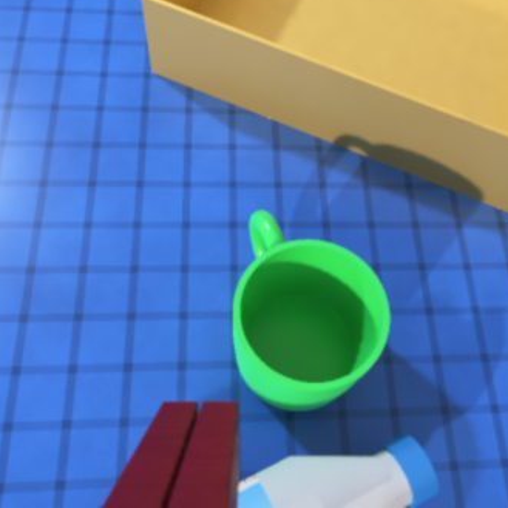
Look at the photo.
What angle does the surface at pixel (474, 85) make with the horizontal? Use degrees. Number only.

0

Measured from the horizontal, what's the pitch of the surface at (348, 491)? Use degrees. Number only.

27

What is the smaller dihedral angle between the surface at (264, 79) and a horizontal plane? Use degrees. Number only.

90

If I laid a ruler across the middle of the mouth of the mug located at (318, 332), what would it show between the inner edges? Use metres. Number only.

0.068

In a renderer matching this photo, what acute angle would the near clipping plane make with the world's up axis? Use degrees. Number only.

65

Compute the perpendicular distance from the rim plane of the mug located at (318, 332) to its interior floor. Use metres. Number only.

0.060

